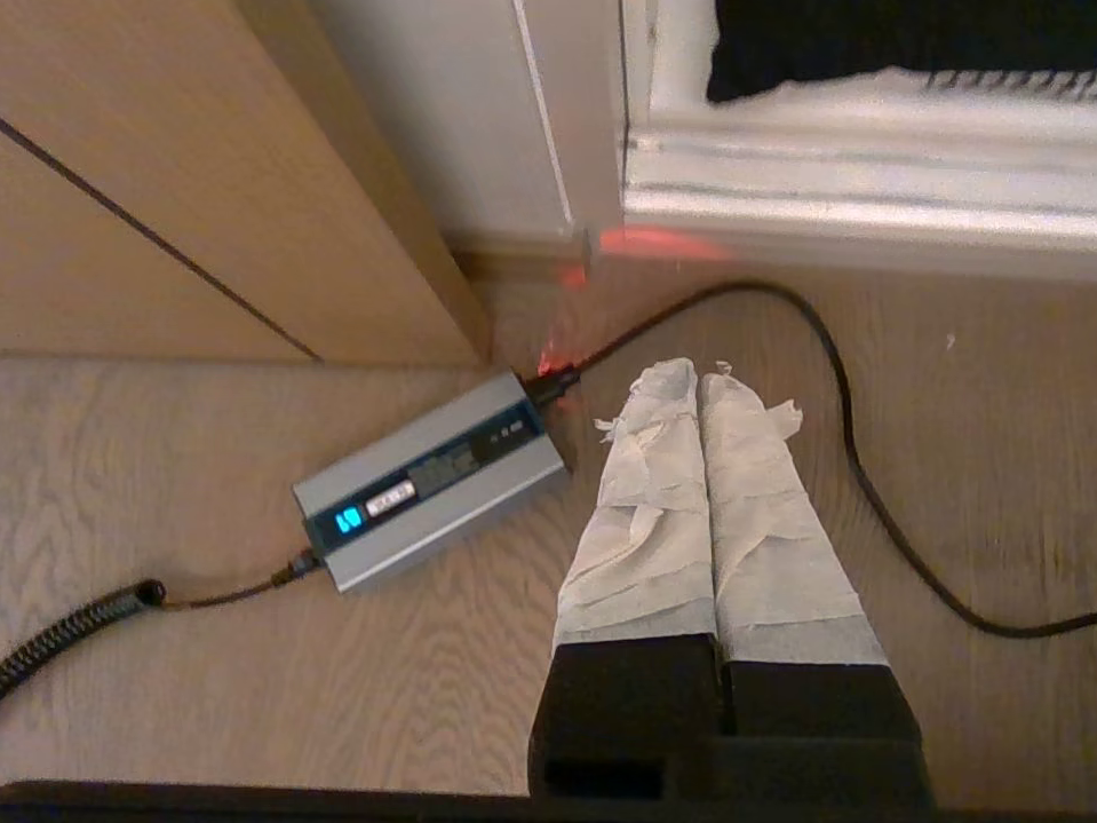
[request] Would the grey power box near column 467, row 460 make it through a 20 cm-wide passage?
[reply] Yes
[request] Give me the longest visible dimension of the grey power box near column 467, row 460.
[reply] 22.5 cm
